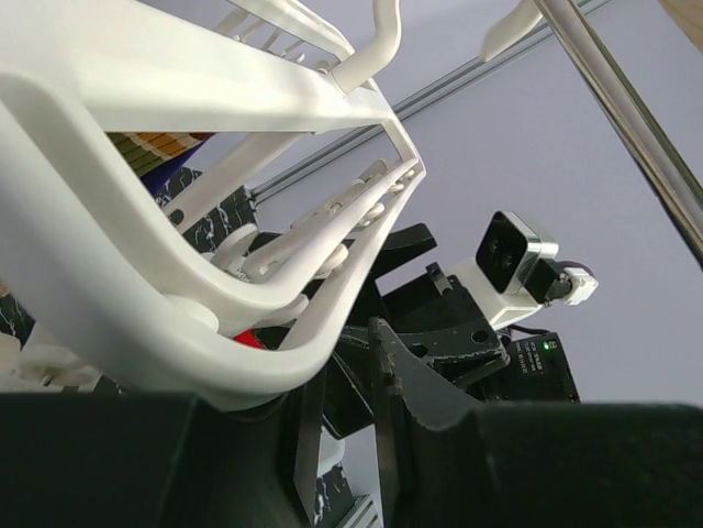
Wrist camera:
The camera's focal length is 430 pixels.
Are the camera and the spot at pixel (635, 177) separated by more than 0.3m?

yes

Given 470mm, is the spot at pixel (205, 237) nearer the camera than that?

no

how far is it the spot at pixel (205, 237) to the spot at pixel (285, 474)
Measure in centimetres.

about 78cm

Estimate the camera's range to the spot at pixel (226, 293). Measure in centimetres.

about 7cm

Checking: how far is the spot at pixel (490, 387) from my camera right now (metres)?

about 0.29m

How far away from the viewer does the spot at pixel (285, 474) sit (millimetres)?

about 75mm

